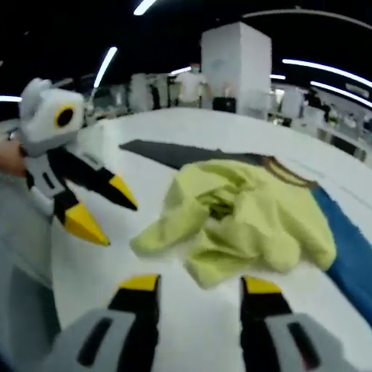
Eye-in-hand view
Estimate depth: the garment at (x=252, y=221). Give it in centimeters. 13.5 centimeters
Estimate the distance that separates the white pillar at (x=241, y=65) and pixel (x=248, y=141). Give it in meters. 2.503 meters
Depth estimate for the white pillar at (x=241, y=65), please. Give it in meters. 2.041 meters
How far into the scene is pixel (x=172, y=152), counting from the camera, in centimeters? 43.2 centimeters
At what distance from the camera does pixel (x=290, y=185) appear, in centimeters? 26.9 centimeters
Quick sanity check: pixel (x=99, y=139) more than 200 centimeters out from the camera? no
